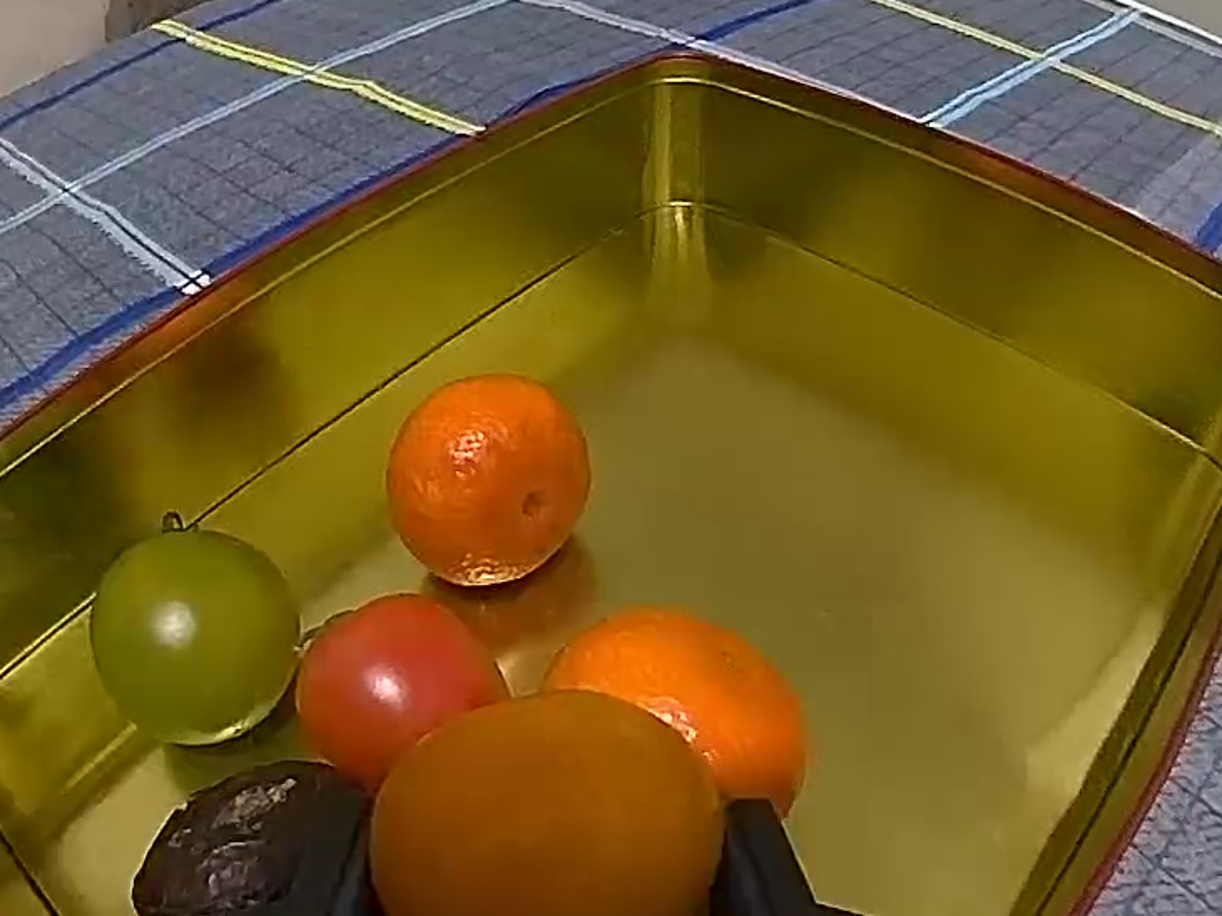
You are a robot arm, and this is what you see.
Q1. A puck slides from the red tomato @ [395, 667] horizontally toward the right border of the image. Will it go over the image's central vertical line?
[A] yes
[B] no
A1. A

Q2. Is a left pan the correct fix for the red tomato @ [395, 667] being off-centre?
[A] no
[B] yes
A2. B

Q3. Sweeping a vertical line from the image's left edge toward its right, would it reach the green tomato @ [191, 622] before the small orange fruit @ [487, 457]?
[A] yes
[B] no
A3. A

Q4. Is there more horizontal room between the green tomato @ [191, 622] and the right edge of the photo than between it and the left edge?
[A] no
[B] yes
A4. B

